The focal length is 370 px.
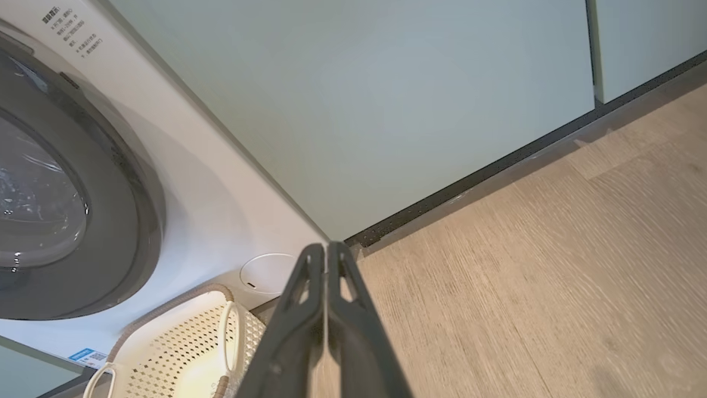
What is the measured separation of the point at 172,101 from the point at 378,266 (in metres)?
0.404

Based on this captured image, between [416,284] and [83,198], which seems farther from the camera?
[416,284]

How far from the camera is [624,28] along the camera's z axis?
0.443 meters

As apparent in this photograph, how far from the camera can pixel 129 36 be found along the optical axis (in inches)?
12.94

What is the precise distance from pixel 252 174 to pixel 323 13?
207 millimetres

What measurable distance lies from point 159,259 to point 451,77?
18.80 inches

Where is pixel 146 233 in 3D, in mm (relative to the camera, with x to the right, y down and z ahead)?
(-258, 43, 436)

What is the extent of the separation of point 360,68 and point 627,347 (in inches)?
16.29

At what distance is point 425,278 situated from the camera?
1.869 ft

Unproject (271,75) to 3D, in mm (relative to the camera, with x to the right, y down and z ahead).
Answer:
(-87, -130, 385)

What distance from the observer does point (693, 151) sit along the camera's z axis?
504mm

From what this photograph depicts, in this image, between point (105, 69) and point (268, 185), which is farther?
point (268, 185)

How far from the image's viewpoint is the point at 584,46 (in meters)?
0.448

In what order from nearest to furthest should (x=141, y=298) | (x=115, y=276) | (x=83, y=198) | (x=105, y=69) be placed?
1. (x=105, y=69)
2. (x=83, y=198)
3. (x=115, y=276)
4. (x=141, y=298)

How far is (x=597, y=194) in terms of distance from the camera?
0.530 metres

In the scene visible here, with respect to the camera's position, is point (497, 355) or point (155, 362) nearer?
point (497, 355)

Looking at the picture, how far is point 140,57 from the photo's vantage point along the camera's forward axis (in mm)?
341

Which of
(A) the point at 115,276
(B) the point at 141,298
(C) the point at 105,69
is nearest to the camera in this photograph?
(C) the point at 105,69

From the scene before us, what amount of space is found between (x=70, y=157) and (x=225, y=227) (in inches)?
8.10

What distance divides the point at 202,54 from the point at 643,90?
0.569 meters

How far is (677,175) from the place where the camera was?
495mm

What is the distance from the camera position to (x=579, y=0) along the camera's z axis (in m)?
0.409

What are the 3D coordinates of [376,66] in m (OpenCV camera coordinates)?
(0.025, -0.144, 0.405)
